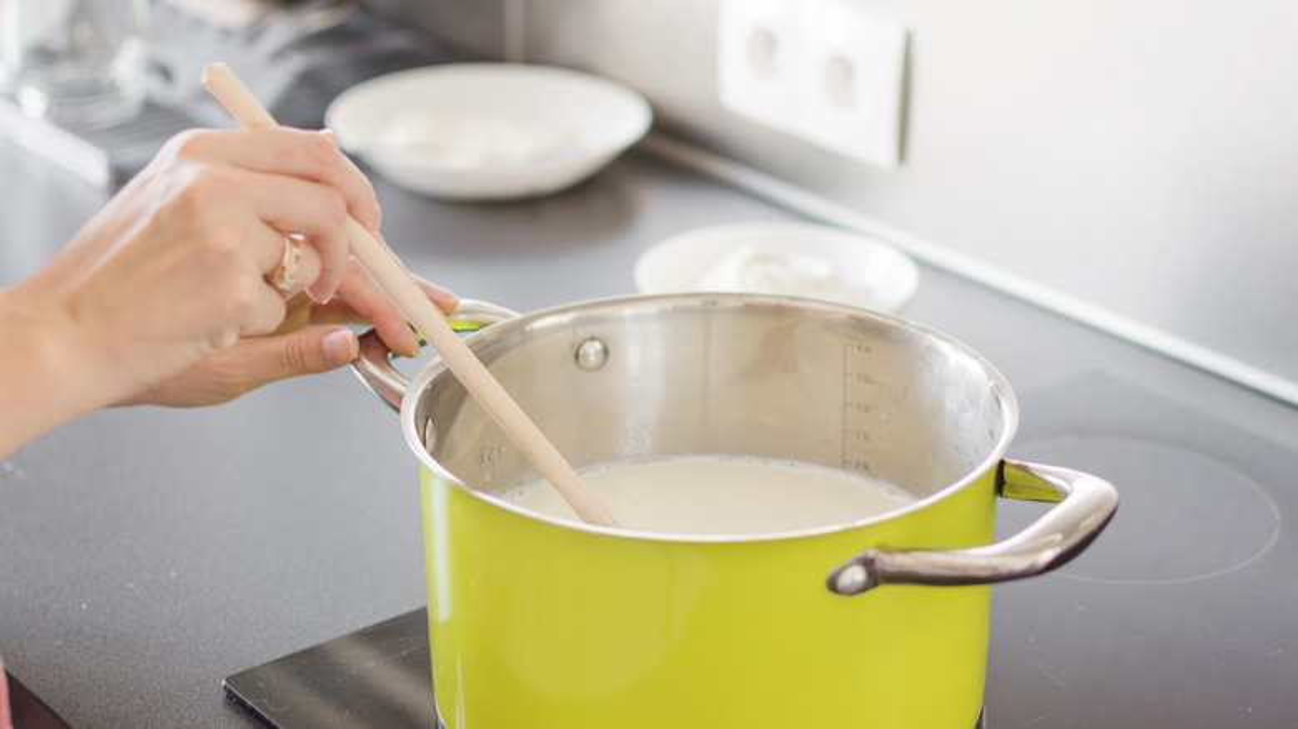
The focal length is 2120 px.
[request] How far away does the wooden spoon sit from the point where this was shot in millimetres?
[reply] 729
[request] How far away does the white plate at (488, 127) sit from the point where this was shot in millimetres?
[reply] 1289
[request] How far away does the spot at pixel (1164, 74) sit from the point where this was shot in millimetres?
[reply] 1003
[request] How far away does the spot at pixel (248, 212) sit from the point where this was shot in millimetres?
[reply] 713
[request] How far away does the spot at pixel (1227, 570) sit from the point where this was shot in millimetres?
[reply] 874
